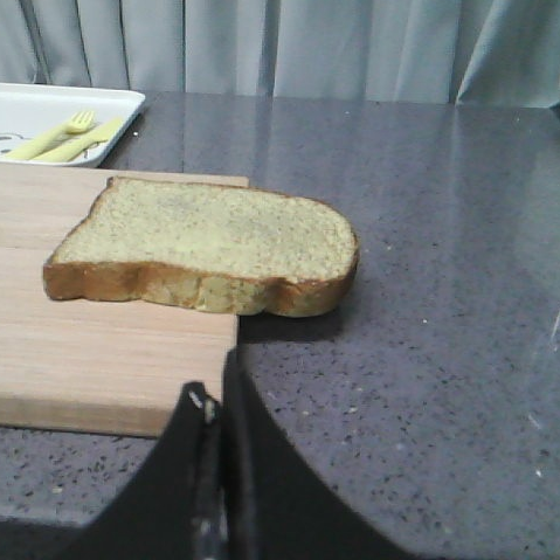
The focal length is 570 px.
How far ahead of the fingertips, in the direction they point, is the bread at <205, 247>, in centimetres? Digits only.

16.5

